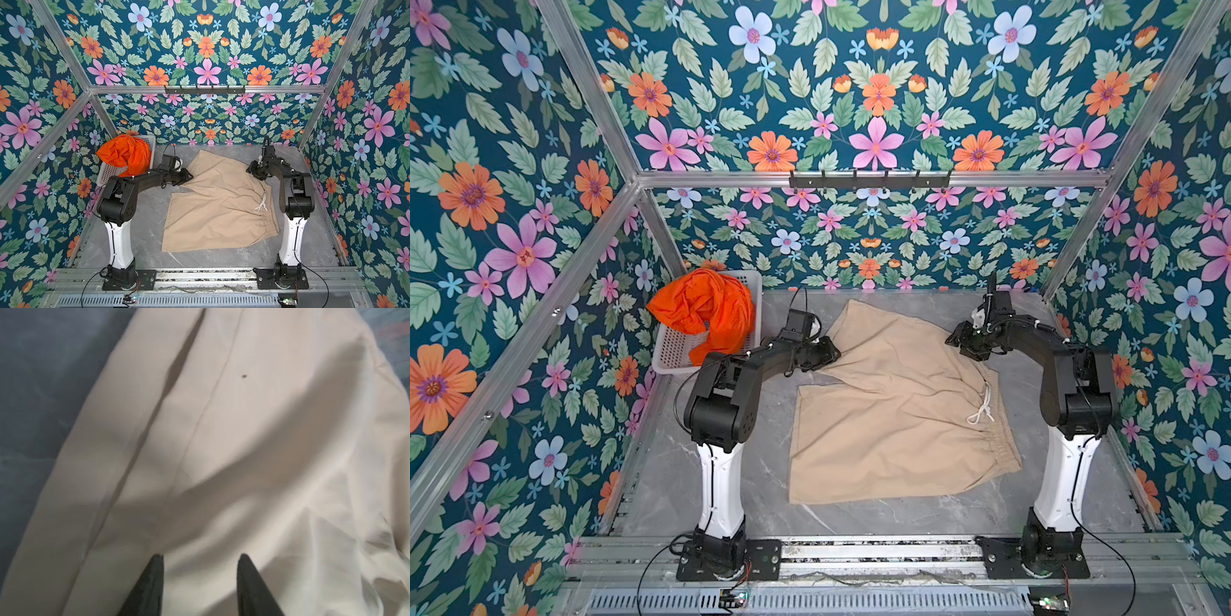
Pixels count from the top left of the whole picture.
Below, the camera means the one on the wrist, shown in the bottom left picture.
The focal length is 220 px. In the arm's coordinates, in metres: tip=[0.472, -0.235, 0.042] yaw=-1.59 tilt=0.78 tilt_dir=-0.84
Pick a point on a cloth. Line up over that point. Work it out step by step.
Cloth: pixel (241, 411)
Going straight down, the gripper lands at: (181, 556)
Offset right in the picture ≈ 0.035 m
Offset up in the picture ≈ 0.067 m
Picture right, in the arm's axes = (cos(yaw), sin(yaw)) = (cos(-1.59), sin(-1.59)) = (-0.019, -1.000)
Picture up, in the arm's axes = (-sin(yaw), cos(yaw)) = (1.000, -0.019)
Move = offset right × picture right + offset up × picture up = 0.035 × (-0.019, -1.000) + 0.067 × (1.000, -0.019) = (0.066, -0.036) m
New position = tip + move = (0.472, -0.235) + (0.066, -0.036) = (0.538, -0.271) m
Length of the move = √(0.066² + (-0.036)²) = 0.075 m
Lined up already (within 0.02 m)? 0.075 ≥ 0.02, so no
